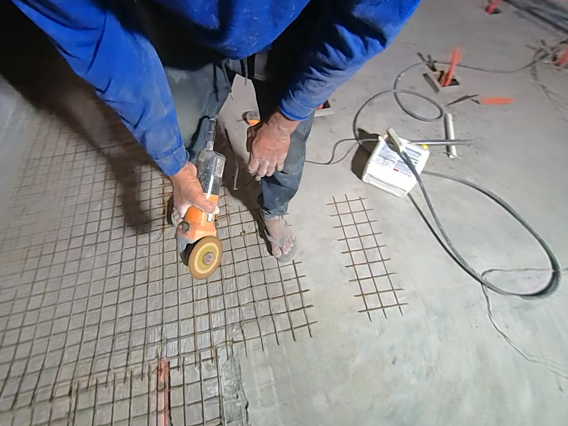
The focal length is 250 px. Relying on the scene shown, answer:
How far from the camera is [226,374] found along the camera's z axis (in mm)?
824

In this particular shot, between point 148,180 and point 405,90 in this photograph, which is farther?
point 405,90

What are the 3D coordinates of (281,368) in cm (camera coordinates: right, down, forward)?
(-0.8, 49.5, 80.6)

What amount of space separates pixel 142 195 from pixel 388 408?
124.4 cm

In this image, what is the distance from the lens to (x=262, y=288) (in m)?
0.94

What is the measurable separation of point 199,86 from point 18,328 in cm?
107.9

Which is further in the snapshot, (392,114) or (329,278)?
(392,114)

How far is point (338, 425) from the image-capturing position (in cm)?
74.6

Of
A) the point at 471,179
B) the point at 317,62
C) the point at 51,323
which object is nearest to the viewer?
the point at 317,62

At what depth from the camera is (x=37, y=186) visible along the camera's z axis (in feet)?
3.89

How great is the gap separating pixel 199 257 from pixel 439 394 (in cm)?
82.7

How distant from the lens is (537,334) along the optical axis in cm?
83.1

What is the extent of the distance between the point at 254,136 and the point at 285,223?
0.52 meters

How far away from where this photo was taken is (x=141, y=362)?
2.795 feet

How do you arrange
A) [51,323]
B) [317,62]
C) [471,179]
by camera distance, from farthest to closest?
[471,179] → [51,323] → [317,62]

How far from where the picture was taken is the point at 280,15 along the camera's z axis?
0.911ft

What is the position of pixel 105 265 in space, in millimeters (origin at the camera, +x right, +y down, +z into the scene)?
(-708, 209, 1007)

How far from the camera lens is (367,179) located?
43.47 inches

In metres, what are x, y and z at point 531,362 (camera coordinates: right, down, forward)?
(0.770, 0.467, 0.792)

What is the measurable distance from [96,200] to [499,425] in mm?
1667

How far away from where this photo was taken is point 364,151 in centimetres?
120.5

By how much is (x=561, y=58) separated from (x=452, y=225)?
1.37 meters

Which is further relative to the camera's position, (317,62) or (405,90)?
(405,90)
